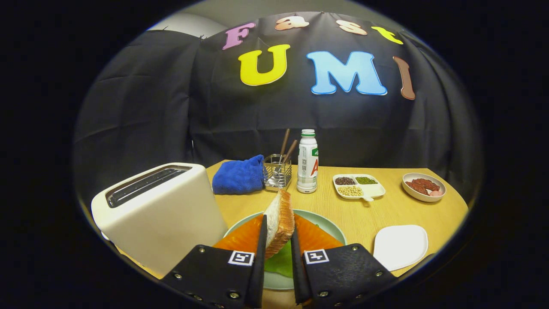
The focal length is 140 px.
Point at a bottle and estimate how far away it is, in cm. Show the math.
Location: (307, 161)
Edge pixels: (297, 160), (318, 161)
Span in the image = sqrt((318 - 297)^2 + (161 - 160)^2) = 21 px
True span ≈ 5.8 cm
Distance = focal length * true span / span in the image = 140 * 5.8 / 21 = 38.7 cm
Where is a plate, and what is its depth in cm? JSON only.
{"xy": [330, 223], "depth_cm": 22.7}
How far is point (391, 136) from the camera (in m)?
0.497
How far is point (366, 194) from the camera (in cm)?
33.4
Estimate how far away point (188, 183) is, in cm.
15.1
